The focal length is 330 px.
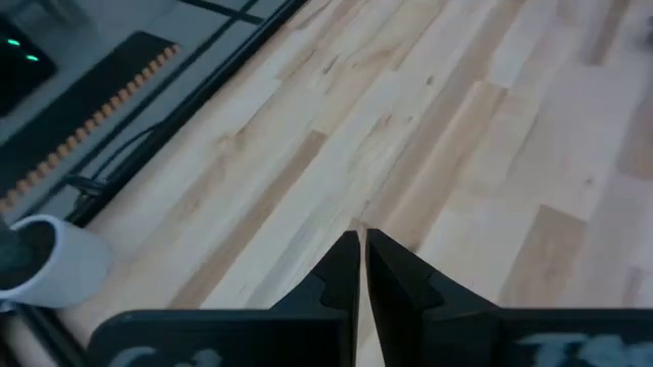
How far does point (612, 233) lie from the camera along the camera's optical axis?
0.331 meters

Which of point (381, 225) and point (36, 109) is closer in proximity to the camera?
point (381, 225)

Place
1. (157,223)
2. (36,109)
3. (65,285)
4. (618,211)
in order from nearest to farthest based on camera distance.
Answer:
(618,211)
(65,285)
(157,223)
(36,109)

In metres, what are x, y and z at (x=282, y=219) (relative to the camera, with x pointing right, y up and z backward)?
(-0.059, -0.040, -0.409)

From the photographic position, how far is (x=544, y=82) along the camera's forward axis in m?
0.436

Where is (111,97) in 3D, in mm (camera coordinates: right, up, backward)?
(-1346, 555, -2021)

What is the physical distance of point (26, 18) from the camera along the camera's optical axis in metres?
2.718

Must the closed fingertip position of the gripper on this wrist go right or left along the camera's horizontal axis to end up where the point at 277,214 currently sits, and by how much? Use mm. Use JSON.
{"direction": "left", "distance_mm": 76}

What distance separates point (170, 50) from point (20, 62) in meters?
1.043

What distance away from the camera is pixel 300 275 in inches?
14.59

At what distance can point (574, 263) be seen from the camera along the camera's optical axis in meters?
0.324

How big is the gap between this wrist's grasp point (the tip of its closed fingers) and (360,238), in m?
0.253

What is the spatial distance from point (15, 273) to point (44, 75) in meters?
2.709

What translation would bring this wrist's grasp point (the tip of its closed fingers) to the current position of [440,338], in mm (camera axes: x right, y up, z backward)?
(7, -4, 59)

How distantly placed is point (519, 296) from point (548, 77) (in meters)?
0.299

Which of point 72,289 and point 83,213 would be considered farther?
point 83,213

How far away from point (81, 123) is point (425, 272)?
2440 mm

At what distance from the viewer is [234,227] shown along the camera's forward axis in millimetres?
416

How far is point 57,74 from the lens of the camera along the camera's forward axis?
7.454 feet

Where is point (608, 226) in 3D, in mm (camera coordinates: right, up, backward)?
(286, -41, -335)

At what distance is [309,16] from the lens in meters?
0.600

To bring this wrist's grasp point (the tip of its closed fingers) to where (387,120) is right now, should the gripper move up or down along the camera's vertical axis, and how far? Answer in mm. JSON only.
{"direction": "up", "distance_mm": 110}

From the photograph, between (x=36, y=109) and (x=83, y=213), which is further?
(x=36, y=109)

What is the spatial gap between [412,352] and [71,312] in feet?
1.601

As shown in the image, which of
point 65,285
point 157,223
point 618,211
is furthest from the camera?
point 157,223

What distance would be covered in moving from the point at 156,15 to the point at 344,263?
2.960 meters

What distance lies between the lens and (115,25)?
245.4 centimetres
